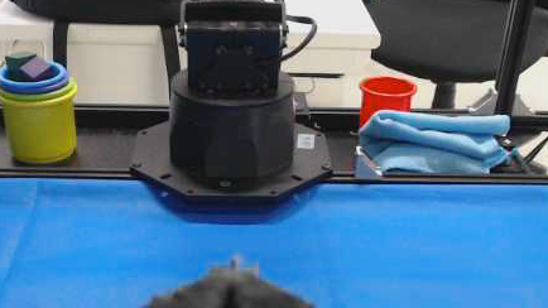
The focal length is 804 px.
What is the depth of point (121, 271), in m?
0.63
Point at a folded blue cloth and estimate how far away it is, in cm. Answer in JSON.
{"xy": [434, 142], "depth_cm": 78.4}
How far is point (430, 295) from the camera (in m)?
0.61
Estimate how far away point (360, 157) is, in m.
0.78
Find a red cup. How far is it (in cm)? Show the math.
Pixel: (387, 95)
Endpoints: (361, 100), (412, 100)
Span in pixels = 412 - 361 = 51 px
Real span ≈ 5.3 cm
Depth = focal length × real span / span in pixels = 804 × 5.3 / 51 = 83.6 cm
